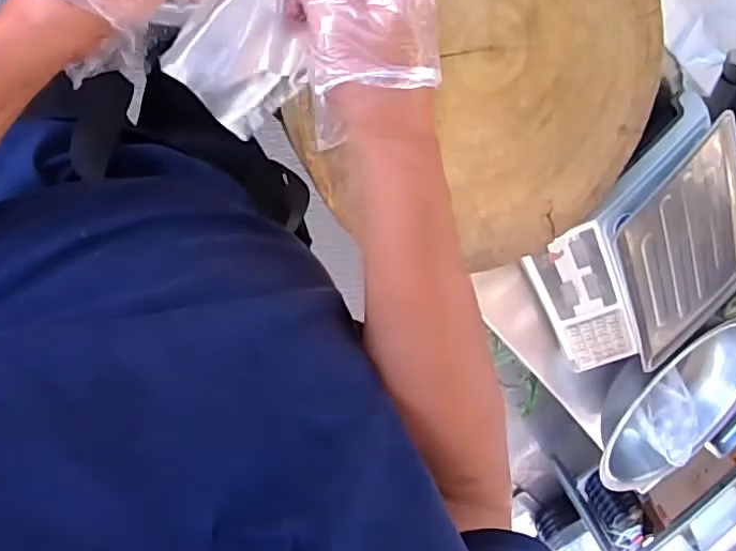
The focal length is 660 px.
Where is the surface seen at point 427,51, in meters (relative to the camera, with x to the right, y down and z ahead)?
(0.033, -0.108, 0.314)

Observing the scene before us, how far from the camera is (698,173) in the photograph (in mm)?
786

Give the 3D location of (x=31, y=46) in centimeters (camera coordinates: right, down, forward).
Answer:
(-15.2, -10.6, 26.3)

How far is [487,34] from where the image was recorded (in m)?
0.563

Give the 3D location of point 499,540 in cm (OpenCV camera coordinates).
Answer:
(8.2, 14.6, 34.6)

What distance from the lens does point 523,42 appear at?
0.581 m

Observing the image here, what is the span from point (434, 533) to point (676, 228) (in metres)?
0.653

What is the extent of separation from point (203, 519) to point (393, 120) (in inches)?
7.94

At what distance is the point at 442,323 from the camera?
365mm

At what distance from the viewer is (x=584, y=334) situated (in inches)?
36.22

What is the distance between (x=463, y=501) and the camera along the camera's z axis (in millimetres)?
377

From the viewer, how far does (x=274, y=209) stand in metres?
0.474

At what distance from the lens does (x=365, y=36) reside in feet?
0.976

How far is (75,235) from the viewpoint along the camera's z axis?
0.308 m
